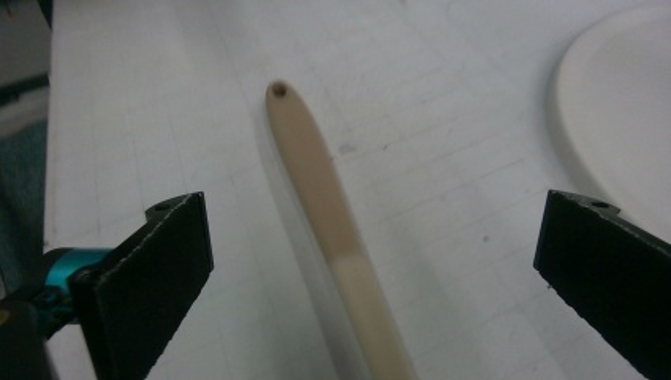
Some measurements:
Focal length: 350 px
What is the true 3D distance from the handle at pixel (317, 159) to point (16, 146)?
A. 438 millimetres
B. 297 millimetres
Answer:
B. 297 millimetres
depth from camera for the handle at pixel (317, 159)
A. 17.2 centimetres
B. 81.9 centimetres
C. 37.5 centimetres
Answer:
A. 17.2 centimetres
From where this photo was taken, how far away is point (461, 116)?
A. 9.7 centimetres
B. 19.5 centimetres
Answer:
B. 19.5 centimetres
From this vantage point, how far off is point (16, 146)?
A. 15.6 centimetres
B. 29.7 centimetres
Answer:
B. 29.7 centimetres
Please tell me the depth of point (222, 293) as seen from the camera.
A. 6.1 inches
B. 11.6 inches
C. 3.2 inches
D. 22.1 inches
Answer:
A. 6.1 inches
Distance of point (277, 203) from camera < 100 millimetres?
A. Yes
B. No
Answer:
B. No
